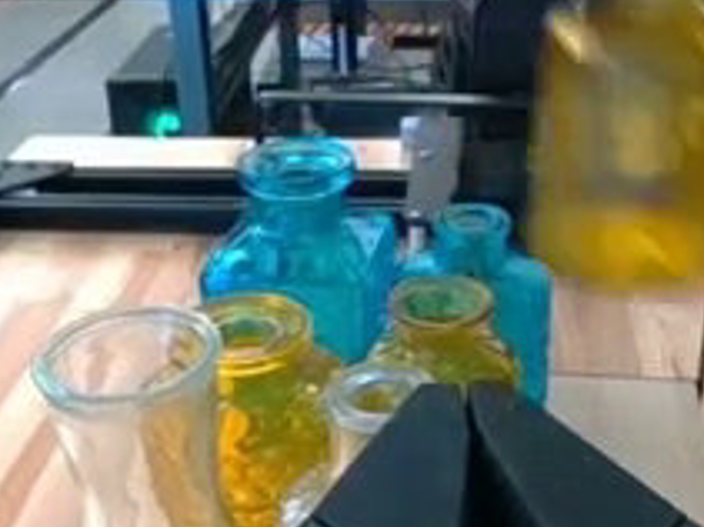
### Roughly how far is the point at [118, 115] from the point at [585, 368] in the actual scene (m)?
1.90 m

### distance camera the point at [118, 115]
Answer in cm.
Around 229 cm.

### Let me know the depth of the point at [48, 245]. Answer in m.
Maybe 0.76 m.

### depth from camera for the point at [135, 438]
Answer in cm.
Roughly 28 cm from the viewpoint.

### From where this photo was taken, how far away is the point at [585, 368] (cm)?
52 cm.

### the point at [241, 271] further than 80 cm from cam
nope

